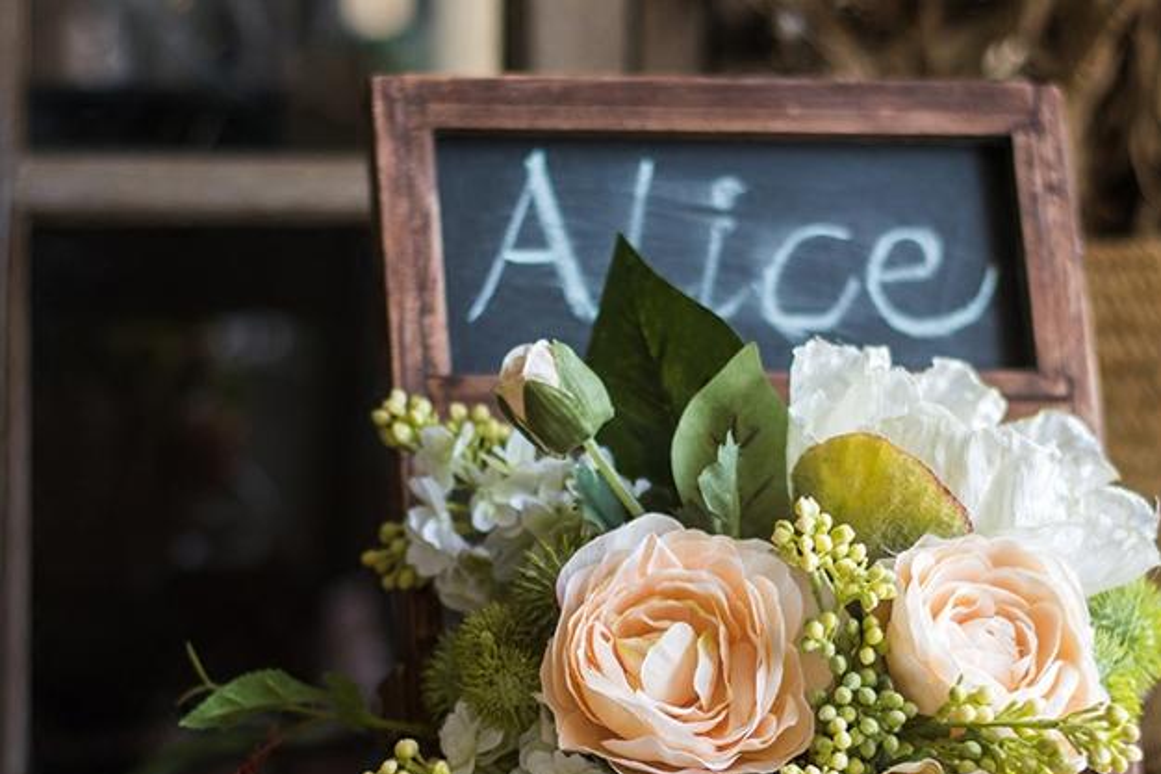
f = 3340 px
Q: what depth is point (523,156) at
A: Approximately 104.7 centimetres.
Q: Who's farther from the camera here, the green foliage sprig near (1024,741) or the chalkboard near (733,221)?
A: The chalkboard sits farther back.
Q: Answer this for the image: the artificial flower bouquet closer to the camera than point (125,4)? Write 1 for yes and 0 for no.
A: 1
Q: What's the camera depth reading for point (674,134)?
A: The depth is 106.5 centimetres.
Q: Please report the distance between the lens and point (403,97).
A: Looks like 102.3 centimetres.
